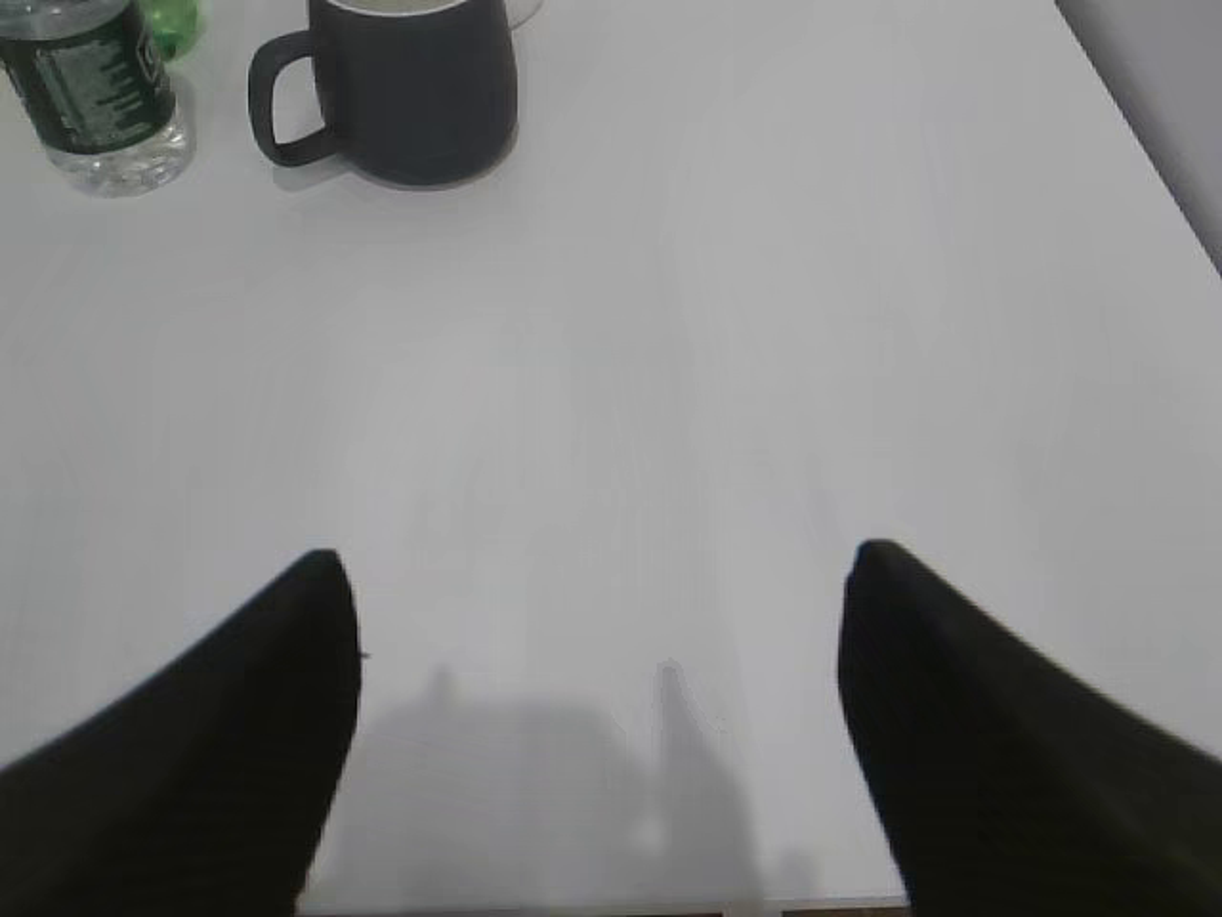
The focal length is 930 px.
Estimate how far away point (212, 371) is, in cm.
35.9
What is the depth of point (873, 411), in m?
0.36
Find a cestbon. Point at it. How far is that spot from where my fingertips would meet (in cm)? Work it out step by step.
Where the fingertips would meet: pixel (606, 620), depth: about 12.1 cm
Cestbon: pixel (92, 106), depth: about 37.7 cm
Ahead = object depth - fingertip depth = 37.7 - 12.1 = 25.6 cm
Right of the fingertips: about -20.7 cm
Down from the fingertips: about -15.2 cm
Total distance = sqrt(ahead^2 + right^2 + down^2) = sqrt(25.6^2 + (-20.7)^2 + (-15.2)^2) = 36.3 cm
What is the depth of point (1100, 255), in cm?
40.9
